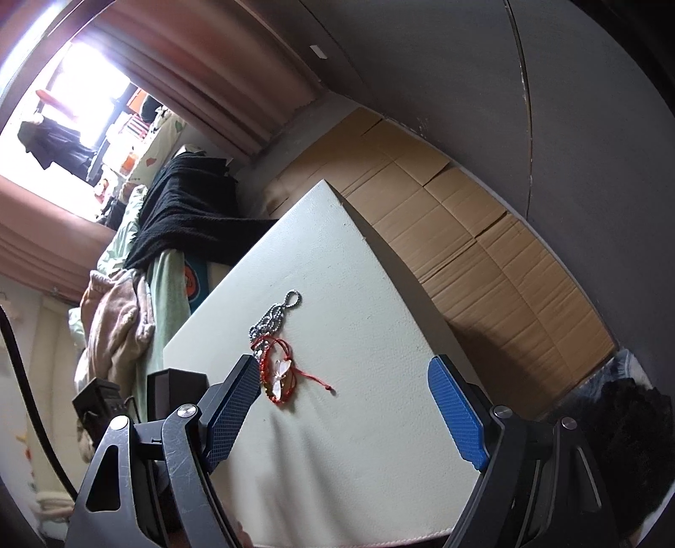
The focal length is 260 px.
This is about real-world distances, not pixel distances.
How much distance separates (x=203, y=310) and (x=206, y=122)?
130.3cm

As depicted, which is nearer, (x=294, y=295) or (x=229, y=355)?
(x=294, y=295)

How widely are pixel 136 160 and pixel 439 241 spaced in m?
1.975

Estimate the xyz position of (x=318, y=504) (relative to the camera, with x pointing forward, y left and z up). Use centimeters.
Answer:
(17.1, 2.0, -18.9)

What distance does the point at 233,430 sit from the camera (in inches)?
3.29

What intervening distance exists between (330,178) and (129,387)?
1003 mm

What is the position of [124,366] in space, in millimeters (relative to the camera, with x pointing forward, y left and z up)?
(453, 534, -187)

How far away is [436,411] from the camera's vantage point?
151 millimetres

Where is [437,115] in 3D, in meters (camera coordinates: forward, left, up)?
(0.553, -0.260, 0.472)

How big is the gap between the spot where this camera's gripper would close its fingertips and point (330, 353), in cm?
8.7

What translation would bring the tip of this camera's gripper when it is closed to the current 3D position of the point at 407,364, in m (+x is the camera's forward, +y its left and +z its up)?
(0.044, -0.045, -0.016)

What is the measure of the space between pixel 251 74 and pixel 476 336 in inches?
61.12

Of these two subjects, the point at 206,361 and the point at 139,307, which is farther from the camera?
the point at 139,307

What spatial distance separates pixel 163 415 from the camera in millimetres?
300

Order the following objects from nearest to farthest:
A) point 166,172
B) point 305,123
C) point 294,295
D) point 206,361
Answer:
point 294,295 < point 206,361 < point 166,172 < point 305,123

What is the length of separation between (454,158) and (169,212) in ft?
3.076

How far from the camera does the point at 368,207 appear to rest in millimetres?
820

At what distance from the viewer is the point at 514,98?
0.262 metres

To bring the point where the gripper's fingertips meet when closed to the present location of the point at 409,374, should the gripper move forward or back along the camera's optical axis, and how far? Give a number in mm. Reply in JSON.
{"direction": "forward", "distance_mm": 41}

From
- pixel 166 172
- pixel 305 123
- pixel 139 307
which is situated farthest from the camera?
pixel 305 123

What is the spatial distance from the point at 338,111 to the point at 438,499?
1467 mm

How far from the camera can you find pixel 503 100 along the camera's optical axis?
0.291m

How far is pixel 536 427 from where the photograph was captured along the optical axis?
0.197 feet

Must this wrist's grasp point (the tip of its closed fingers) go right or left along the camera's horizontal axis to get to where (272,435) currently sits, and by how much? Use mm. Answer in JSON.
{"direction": "left", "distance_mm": 69}

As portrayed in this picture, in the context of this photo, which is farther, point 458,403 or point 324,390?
point 324,390

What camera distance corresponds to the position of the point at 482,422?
67 mm

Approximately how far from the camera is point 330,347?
216 millimetres
